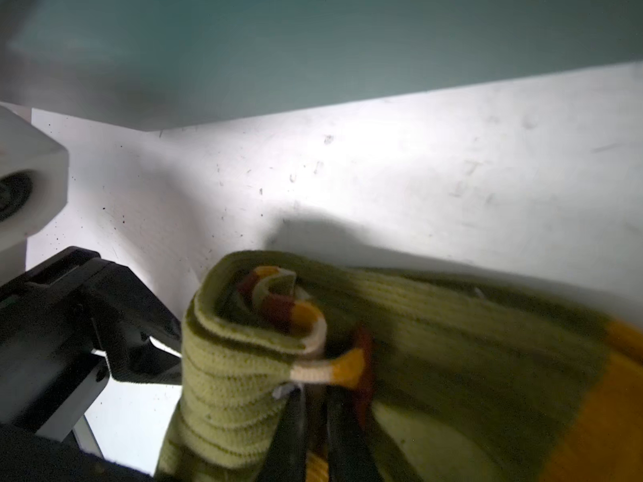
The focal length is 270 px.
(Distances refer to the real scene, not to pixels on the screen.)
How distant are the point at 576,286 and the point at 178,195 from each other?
0.582 ft

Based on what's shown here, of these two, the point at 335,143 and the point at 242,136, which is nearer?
the point at 335,143

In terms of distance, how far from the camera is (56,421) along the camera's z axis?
12.4 cm

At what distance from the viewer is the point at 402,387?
81 millimetres

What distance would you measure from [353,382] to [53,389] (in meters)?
0.143

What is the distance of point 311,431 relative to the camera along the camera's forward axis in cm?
8.1

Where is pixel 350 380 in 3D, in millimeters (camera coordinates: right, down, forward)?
(8, 37, 78)

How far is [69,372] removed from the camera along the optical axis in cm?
13.1

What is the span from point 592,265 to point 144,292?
16.6 cm

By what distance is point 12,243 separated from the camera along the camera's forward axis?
0.284ft

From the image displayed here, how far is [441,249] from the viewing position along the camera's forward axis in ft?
0.257

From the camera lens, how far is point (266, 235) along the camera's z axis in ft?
0.387

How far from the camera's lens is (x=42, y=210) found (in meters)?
0.090

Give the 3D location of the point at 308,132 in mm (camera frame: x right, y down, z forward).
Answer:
(-5, -38, 101)

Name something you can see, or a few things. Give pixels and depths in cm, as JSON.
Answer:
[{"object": "socks", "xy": [436, 355], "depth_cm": 7.6}]

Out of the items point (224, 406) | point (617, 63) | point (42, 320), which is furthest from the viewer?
point (42, 320)

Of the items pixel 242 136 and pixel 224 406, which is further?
pixel 242 136

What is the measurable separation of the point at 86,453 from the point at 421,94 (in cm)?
14.4
